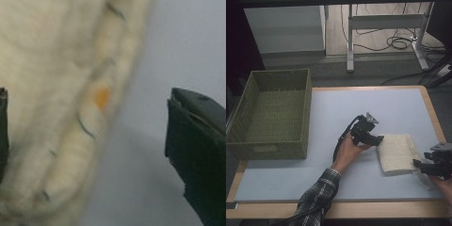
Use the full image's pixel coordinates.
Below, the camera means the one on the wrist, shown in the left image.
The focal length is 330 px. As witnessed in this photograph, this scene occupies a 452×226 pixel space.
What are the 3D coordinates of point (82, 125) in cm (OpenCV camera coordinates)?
(-1.1, 0.4, 11.9)

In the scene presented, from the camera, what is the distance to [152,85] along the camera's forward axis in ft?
0.448

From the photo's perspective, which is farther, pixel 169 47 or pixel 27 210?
pixel 169 47

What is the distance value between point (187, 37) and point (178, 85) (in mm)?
25

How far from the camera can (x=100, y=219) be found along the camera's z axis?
0.378ft

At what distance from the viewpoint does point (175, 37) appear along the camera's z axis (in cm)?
14.7

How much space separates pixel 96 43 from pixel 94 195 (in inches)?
2.33

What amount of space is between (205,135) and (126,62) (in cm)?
6.1

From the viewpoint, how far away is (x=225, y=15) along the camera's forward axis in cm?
15.3

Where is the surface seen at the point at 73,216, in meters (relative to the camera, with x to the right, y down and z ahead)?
(-0.014, 0.035, 0.112)

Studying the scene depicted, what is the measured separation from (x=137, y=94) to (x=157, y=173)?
3.2cm

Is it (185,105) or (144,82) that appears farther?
(144,82)

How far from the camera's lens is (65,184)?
10.9 centimetres

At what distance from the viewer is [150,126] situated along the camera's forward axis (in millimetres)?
130

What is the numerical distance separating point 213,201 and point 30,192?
46mm

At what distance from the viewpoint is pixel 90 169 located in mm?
117

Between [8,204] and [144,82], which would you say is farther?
[144,82]

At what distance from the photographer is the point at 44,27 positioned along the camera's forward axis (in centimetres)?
12.9

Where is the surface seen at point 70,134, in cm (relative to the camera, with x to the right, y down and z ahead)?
(-1.5, 0.7, 11.5)

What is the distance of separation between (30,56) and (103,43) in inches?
1.20

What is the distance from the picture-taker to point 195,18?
5.96 inches
